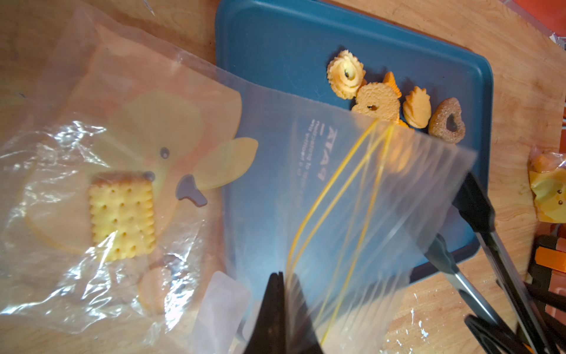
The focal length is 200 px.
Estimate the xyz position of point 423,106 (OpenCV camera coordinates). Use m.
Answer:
(0.152, -0.067, 0.221)

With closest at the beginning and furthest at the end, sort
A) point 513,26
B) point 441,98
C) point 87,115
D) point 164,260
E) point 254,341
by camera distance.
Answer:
point 254,341, point 87,115, point 164,260, point 441,98, point 513,26

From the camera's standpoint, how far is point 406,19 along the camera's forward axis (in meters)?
0.23

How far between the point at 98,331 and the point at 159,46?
18.0 cm

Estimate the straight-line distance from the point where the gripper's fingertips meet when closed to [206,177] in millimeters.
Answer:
92

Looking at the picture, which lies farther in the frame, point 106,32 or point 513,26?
point 513,26

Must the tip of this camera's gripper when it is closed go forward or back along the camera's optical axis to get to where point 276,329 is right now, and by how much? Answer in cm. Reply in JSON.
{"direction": "back", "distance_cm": 3.1}

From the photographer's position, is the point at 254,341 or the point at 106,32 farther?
the point at 106,32

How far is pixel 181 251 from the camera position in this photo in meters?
0.14

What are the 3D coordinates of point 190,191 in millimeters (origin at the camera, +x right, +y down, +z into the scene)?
(-70, 13, 144)

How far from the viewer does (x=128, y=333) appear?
5.37 inches

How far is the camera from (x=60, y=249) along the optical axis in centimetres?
11.9

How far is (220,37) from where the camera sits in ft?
0.48

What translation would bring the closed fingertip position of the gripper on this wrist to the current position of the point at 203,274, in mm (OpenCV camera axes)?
(-63, 24, 56)

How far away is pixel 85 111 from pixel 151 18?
0.07m

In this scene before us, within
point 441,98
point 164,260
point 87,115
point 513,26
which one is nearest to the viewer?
point 87,115

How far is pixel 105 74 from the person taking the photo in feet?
0.40

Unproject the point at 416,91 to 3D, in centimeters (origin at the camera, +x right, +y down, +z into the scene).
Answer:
(14.0, -8.1, 21.4)

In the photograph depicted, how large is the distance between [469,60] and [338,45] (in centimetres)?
22.2

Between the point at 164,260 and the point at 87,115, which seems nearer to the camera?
the point at 87,115

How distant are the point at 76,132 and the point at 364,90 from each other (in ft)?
0.71

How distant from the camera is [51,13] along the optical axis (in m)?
0.11

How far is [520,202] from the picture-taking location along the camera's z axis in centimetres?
38.6

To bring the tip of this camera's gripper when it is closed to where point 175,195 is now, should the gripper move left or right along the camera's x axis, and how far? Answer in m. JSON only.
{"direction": "left", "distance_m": 0.079}

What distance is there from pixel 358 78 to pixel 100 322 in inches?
10.50

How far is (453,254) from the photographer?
291mm

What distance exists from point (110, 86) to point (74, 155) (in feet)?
0.15
